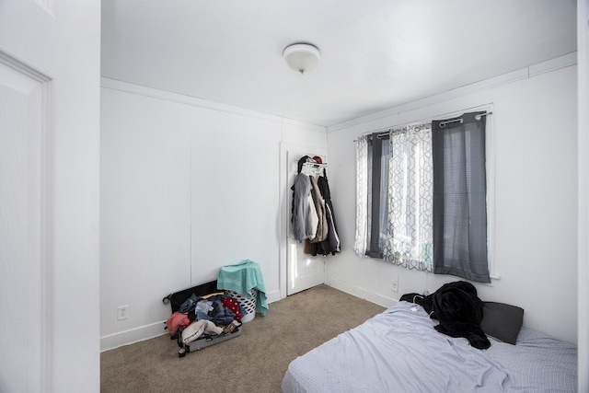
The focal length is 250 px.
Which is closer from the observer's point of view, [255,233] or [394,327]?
[394,327]

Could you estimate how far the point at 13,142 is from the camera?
0.37m

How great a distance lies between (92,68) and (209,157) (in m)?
2.34

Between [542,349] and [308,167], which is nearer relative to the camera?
[542,349]

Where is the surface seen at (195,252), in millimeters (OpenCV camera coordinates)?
(-1070, 607, 2684)

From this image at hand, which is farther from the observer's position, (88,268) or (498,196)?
(498,196)

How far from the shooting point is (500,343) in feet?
6.06

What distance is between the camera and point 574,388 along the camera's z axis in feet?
4.55

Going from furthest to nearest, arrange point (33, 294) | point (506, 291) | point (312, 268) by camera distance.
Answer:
point (312, 268) → point (506, 291) → point (33, 294)

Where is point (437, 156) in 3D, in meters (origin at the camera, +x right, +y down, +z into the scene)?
(1.47, -0.41, 2.54)

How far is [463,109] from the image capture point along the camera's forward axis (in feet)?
7.98

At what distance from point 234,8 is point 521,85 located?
2372 millimetres

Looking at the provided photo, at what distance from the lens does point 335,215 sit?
3734 mm

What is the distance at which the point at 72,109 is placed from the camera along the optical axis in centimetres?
45

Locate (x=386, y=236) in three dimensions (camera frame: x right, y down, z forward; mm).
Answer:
(1112, 492, 3014)

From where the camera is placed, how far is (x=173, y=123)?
2.56 metres

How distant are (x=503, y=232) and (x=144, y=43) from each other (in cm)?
326

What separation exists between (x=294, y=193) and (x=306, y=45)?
193 cm

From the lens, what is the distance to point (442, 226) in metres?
2.54

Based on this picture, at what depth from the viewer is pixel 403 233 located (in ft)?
9.41

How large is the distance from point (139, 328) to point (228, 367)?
103 cm

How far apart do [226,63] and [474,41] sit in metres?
1.81

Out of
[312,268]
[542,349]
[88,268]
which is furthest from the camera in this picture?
[312,268]
